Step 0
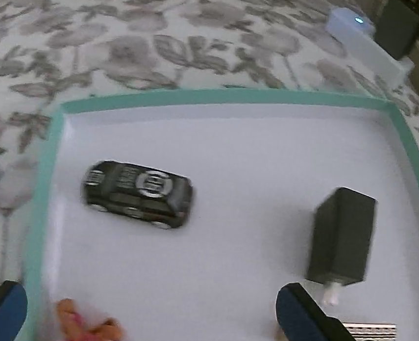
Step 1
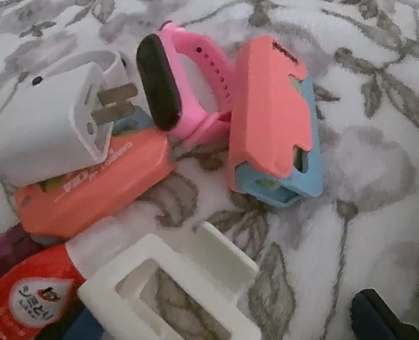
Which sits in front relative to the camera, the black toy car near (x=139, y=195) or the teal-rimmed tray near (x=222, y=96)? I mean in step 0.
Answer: the black toy car
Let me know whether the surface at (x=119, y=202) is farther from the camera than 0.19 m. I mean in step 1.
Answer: nope
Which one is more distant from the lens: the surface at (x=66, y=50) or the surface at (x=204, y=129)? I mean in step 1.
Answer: the surface at (x=66, y=50)
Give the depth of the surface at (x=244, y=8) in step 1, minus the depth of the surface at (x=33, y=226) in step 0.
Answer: 0.027 m
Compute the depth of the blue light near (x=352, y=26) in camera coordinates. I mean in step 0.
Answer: 0.300 m
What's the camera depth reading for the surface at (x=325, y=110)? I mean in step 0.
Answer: 0.242 m
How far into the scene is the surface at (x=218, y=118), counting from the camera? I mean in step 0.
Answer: 0.237 m
